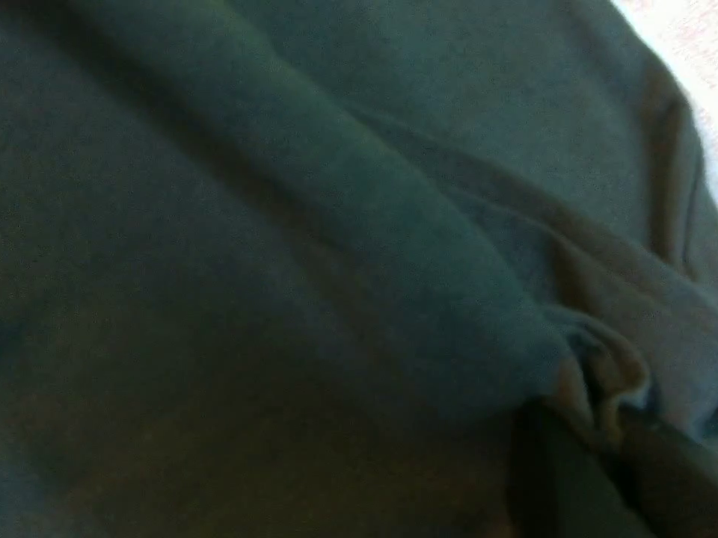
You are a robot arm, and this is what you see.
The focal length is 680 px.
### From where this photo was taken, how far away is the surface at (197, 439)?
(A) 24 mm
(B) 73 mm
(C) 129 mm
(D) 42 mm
(C) 129 mm

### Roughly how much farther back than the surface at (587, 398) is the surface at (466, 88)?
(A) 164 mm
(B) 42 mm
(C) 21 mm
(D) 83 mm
(C) 21 mm

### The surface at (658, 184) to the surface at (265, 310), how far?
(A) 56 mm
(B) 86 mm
(B) 86 mm

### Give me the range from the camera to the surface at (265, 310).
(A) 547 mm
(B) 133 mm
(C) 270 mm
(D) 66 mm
(B) 133 mm

